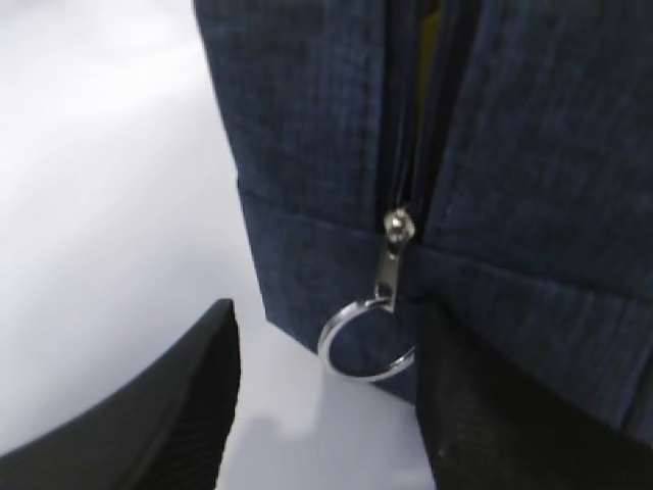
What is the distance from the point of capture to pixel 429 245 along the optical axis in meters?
0.106

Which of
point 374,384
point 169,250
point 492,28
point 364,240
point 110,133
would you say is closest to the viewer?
point 492,28

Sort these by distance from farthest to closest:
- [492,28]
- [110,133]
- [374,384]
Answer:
[110,133]
[374,384]
[492,28]

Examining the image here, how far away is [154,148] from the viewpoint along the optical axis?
30.4 cm

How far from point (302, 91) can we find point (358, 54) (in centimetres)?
1.5

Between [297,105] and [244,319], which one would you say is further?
[244,319]

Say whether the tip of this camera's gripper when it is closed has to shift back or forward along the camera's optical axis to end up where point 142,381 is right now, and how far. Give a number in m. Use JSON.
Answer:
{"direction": "back", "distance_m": 0.037}

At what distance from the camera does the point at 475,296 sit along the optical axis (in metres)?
0.110

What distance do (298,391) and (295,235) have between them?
0.077 meters

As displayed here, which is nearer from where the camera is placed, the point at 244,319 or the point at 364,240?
the point at 364,240

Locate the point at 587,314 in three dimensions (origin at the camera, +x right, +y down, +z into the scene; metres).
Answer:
(0.051, 0.017, 0.099)

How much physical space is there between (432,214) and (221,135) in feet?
0.741

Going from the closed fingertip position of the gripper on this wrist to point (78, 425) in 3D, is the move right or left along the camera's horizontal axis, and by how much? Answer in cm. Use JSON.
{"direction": "left", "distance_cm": 3.4}

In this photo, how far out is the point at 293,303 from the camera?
0.510 ft

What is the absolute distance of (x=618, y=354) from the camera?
0.335 ft

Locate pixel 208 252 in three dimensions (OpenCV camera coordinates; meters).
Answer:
(-0.057, 0.012, 0.236)

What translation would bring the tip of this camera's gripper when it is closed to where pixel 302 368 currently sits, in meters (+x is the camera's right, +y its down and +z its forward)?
(-0.009, 0.027, 0.065)

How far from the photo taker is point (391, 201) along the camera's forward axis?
10.5 cm

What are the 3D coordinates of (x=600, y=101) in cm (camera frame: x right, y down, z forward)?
(3.7, -1.7, 7.0)

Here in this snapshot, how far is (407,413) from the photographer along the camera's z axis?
168mm

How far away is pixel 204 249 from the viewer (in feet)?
0.780

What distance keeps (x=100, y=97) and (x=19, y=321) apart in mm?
192

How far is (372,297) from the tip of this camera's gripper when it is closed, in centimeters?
1.6

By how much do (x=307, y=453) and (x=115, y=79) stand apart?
0.321 m

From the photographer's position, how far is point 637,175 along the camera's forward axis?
0.246 ft
